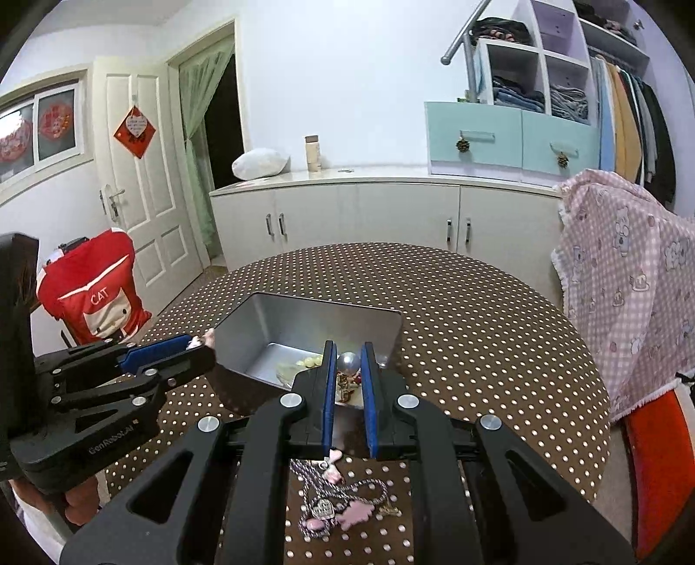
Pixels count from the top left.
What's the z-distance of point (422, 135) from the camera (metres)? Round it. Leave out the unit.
1.14
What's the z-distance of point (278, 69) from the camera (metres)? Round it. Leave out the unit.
1.16
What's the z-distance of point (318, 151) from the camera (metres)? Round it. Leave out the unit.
1.25
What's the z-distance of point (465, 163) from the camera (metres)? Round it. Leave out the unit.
0.86
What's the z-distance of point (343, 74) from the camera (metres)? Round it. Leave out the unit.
1.09
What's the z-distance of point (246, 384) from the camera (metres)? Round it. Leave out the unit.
0.16
